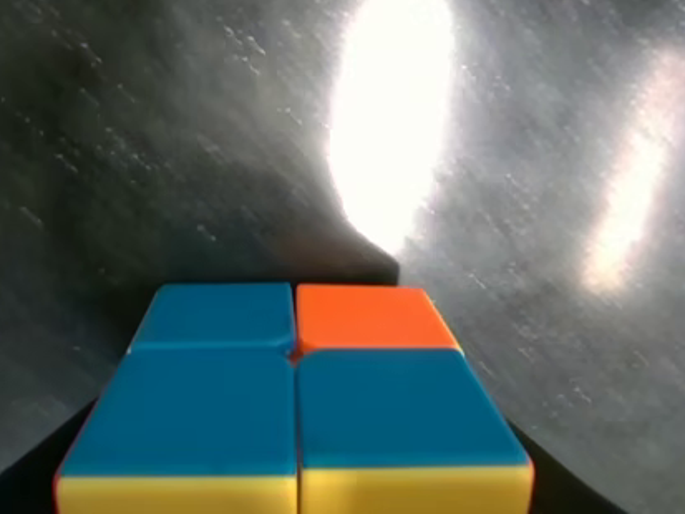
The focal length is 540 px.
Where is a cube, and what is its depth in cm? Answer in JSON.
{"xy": [412, 450], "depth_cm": 6.2}
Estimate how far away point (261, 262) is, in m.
0.098
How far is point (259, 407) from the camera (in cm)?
6.8
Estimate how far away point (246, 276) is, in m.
0.099
